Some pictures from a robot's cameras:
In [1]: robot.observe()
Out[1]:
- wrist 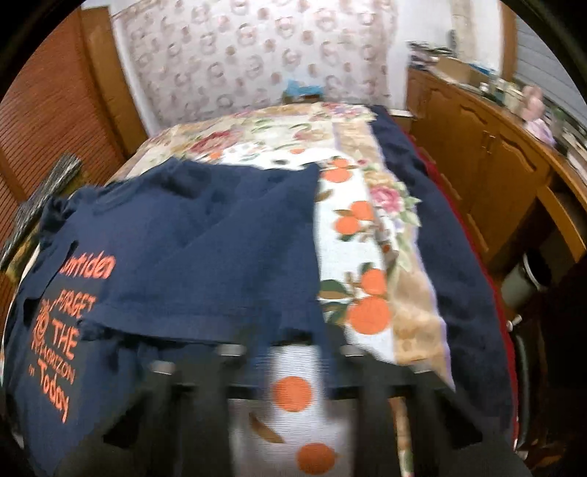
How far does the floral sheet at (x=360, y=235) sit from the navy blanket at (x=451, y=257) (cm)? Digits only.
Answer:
46.0
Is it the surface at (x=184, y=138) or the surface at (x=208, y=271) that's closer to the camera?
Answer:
surface at (x=208, y=271)
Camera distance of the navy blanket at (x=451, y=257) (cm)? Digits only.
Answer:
47.6
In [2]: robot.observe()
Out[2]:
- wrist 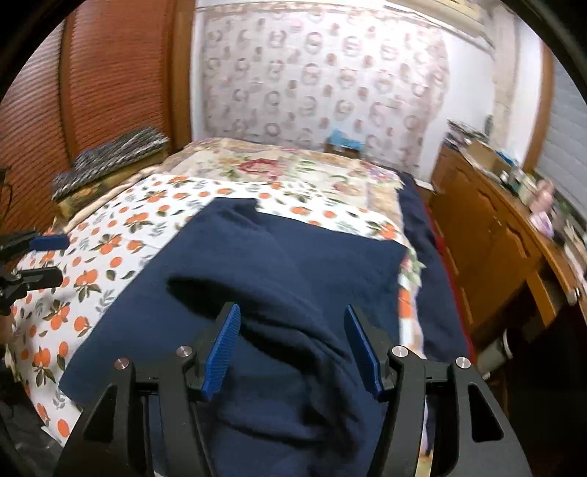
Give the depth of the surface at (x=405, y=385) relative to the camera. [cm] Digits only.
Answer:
5.8
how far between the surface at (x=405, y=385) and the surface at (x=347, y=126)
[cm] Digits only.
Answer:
209.4
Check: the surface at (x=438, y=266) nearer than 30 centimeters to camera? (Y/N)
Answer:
N
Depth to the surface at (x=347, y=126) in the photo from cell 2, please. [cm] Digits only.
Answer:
175.5
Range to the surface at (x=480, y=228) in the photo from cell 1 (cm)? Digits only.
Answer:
95.5
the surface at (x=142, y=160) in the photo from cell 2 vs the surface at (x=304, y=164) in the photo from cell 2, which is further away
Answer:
surface at (x=304, y=164) in the photo from cell 2
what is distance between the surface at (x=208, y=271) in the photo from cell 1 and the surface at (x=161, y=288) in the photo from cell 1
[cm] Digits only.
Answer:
4.0
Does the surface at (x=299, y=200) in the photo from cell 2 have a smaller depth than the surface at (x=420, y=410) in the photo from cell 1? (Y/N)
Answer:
N
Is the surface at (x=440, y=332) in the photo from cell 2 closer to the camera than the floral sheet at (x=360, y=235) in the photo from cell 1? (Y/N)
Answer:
N
